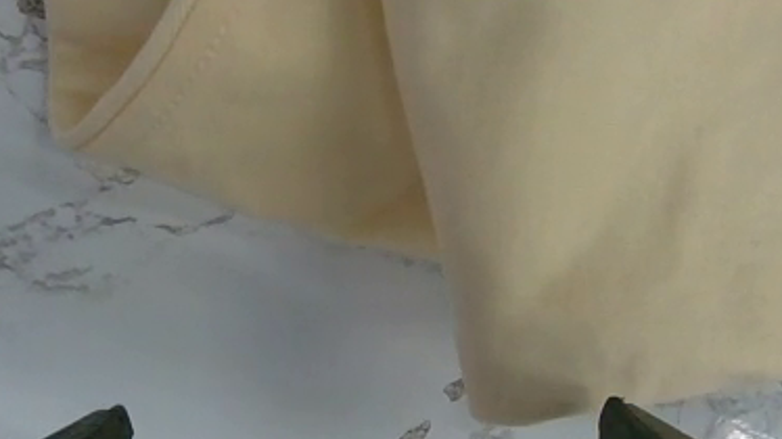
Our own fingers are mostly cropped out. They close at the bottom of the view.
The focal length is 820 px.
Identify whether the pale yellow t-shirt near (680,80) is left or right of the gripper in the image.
right
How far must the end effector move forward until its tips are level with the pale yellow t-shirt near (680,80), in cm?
4.6 centimetres
